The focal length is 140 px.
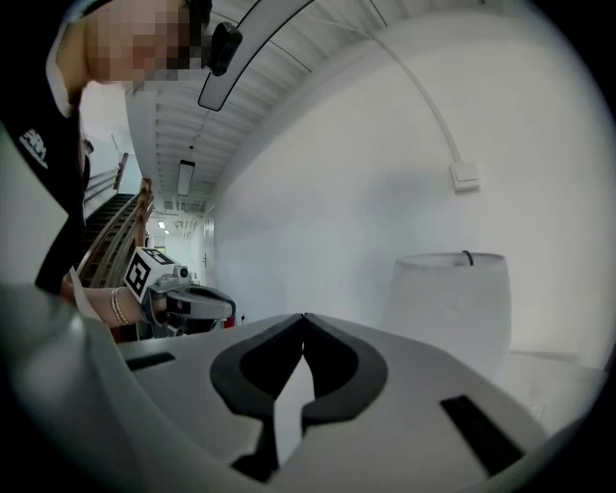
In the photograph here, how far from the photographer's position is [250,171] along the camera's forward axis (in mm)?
1437

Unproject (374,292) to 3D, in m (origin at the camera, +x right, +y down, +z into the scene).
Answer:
(0.279, 0.196, 0.557)

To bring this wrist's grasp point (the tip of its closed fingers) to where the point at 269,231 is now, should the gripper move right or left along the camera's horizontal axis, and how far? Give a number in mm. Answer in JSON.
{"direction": "left", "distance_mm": 296}

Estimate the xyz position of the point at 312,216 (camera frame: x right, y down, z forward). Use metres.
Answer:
(0.028, -0.160, 0.804)

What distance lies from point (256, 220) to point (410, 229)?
1.19 metres

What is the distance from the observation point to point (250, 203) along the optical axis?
1.39m

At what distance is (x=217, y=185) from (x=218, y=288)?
6.840 feet

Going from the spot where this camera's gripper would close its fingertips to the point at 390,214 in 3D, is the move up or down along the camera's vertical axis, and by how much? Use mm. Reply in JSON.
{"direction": "up", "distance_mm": 172}

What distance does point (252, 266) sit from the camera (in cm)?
132.3

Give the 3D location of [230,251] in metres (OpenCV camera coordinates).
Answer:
(-1.012, 0.092, 1.793)

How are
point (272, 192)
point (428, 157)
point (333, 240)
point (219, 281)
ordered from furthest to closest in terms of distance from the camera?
point (219, 281) → point (272, 192) → point (333, 240) → point (428, 157)

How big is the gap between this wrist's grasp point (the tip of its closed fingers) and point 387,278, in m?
0.53

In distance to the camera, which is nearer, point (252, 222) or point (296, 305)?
point (296, 305)

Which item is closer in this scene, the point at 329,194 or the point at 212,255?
the point at 329,194

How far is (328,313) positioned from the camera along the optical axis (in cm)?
71.4

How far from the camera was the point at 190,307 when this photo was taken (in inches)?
6.38

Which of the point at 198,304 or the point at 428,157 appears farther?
the point at 428,157

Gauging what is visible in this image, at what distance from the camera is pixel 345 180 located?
2.161ft

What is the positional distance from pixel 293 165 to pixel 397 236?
80.3cm

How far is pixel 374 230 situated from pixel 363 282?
22.5cm

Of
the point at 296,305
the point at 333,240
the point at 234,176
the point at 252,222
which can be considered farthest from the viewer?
the point at 234,176

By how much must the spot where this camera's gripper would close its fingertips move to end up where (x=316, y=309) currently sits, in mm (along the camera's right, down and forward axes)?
(56, 311, 672)

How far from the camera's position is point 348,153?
0.64 m

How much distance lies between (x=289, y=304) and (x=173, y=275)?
2.744ft

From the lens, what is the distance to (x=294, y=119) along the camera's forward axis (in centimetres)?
94.9

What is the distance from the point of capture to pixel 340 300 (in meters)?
0.67

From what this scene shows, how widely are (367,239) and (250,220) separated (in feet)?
3.76
